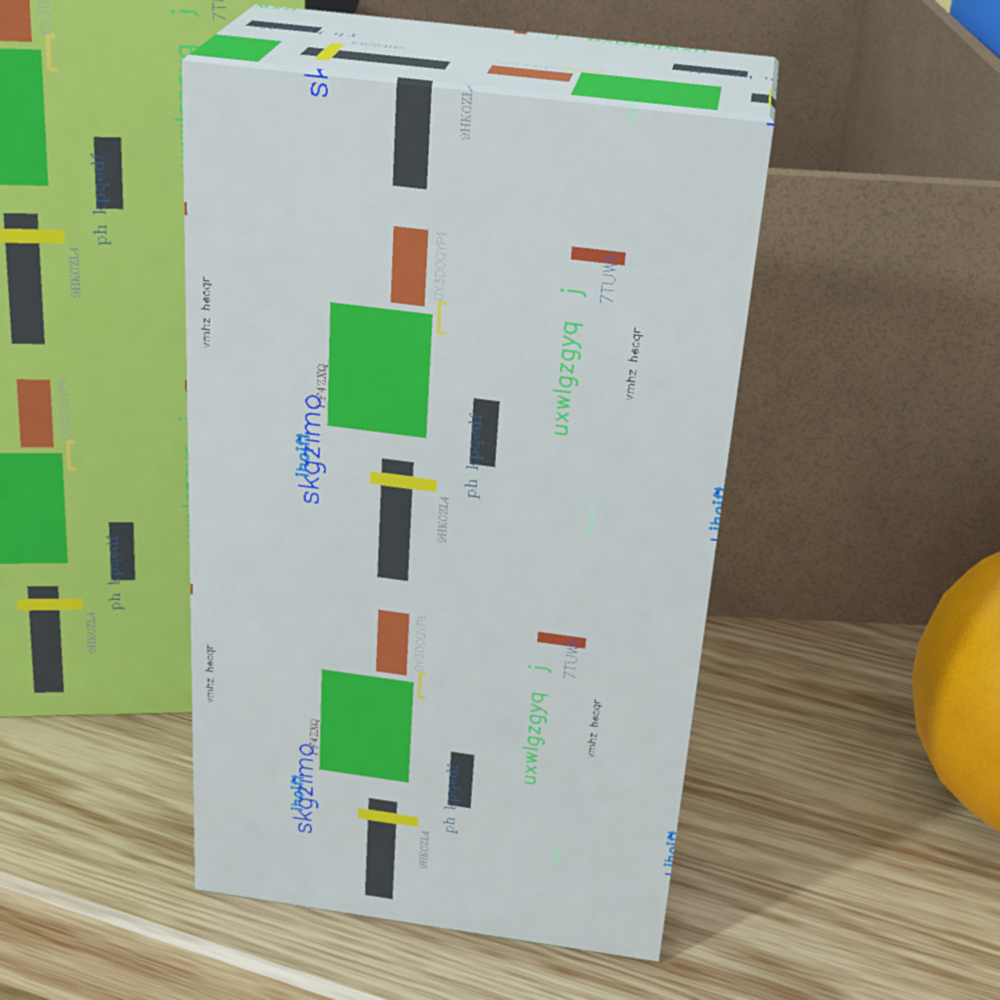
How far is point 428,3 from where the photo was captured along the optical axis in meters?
0.690

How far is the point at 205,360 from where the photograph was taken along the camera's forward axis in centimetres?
31.0

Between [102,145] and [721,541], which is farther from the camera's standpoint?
[721,541]

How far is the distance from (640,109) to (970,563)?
228 mm

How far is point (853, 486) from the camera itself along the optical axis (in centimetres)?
45.8

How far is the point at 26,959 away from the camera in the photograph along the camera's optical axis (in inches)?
14.63

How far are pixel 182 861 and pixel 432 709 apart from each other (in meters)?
0.074

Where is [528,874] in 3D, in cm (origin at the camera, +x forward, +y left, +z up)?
(34.9, -0.6, -7.2)

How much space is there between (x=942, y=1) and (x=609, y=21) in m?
0.592

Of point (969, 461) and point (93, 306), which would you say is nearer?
point (93, 306)

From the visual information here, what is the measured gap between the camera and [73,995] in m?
0.371

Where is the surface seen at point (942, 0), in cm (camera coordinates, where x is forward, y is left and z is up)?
(121.2, -29.7, 33.5)

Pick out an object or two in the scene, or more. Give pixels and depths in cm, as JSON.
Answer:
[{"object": "box", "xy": [458, 459], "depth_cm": 31.1}]

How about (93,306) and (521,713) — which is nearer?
(521,713)

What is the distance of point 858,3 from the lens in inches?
27.33

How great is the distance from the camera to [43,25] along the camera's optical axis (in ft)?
1.124

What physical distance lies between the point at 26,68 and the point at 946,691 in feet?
0.734

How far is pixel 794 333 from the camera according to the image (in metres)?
0.438
